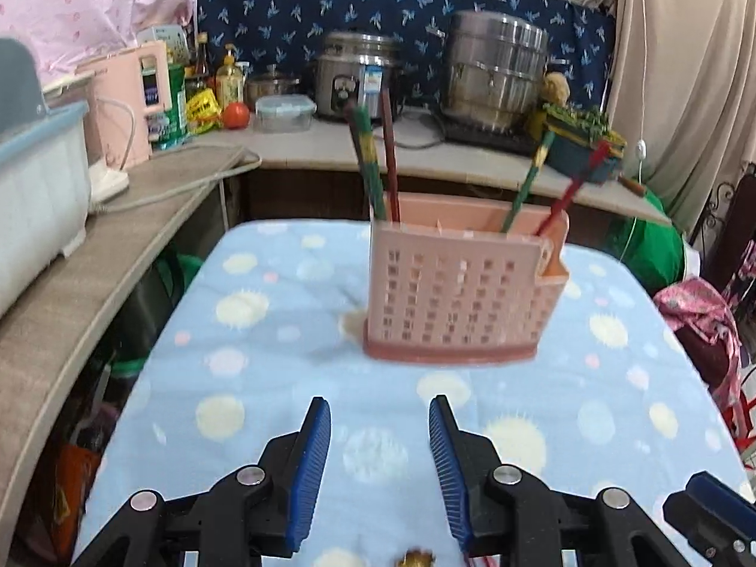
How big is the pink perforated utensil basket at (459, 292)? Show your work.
Physical span ~ 15.9 cm
Edges: (462, 363), (474, 199)
Span in the image = sqrt((474 - 462)**2 + (363 - 199)**2) = 164 px
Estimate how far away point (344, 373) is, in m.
0.344
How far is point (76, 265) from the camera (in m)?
0.332
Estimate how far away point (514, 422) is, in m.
0.309
